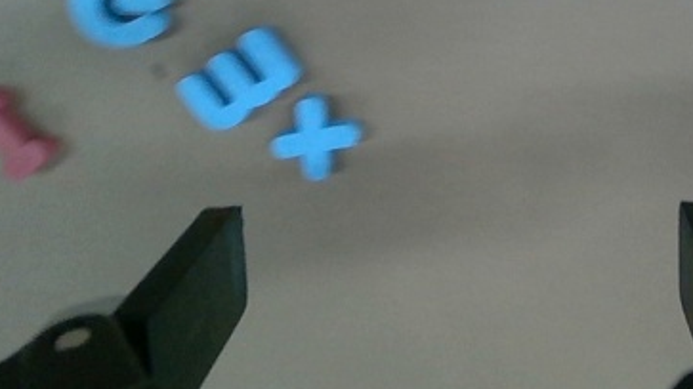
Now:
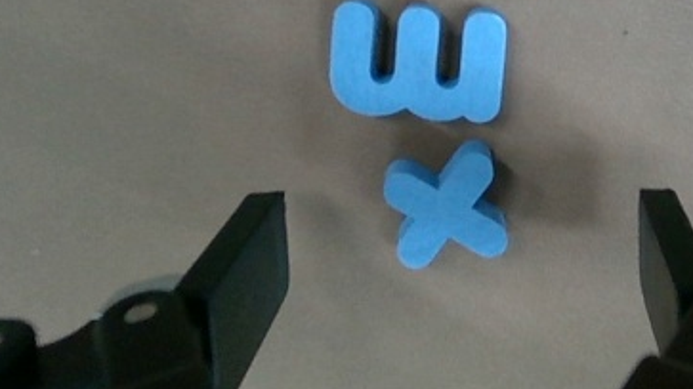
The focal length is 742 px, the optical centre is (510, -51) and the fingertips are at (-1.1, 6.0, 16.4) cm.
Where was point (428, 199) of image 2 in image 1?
[301, 139]
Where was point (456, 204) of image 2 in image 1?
[317, 131]
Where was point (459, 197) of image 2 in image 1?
[315, 127]
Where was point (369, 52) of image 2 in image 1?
[209, 95]
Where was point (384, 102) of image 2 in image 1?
[238, 112]
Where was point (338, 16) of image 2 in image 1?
[179, 91]
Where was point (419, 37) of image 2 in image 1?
[227, 69]
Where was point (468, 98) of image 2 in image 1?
[276, 77]
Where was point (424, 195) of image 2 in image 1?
[297, 139]
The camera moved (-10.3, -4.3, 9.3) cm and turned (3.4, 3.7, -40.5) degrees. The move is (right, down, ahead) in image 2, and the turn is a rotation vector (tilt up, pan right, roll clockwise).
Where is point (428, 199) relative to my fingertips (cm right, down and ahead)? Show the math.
Same point in image 1: (301, 139)
Lens distortion: small
With the camera's turn undone = (301, 139) rotated by (-3.4, -3.7, 40.5) degrees = (158, -17)
Parallax in x = 158 − 428 = -270 px
Pixels from centre = 158 − 510 = -352 px
Depth = (focal length × move right − pixels from centre × move ahead) / parallax = (742 × (-10.3) − (-352) × 9.3) / (-270) = (-7642.6 − (-3273.6)) / (-270) = -4369 / (-270) = 16.2 cm
Right of the camera = (x − centre x) × depth / focal length = (428 − 510) × 16.2 / 742 = -1.8 cm
Down from the camera = (y − centre y) × depth / focal length = (199 − (-51)) × 16.2 / 742 = 5.5 cm
Offset = (right, down, depth) − fingertips = (-1.8, 5.5, 16.2) − (-1.1, 6.0, 16.4) = (-0.7, -0.5, -0.2) cm
Between the fingers? yes
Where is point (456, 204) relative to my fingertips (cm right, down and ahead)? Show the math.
Same point in image 1: (317, 131)
Lens distortion: small
With the camera's turn undone = (317, 131) rotated by (-3.4, -3.7, 40.5) degrees = (176, -13)
Parallax in x = 176 − 456 = -280 px
Pixels from centre = 176 − 510 = -334 px
Depth = (focal length × move right − pixels from centre × move ahead) / parallax = (742 × (-10.3) − (-334) × 9.3) / (-280) = (-7642.6 − (-3106.2)) / (-280) = -4536.4 / (-280) = 16.2 cm
Right of the camera = (x − centre x) × depth / focal length = (456 − 510) × 16.2 / 742 = -1.2 cm
Down from the camera = (y − centre y) × depth / focal length = (204 − (-51)) × 16.2 / 742 = 5.6 cm
Offset = (right, down, depth) − fingertips = (-1.2, 5.6, 16.2) − (-1.1, 6.0, 16.4) = (-0.1, -0.4, -0.2) cm
Between the fingers? yes
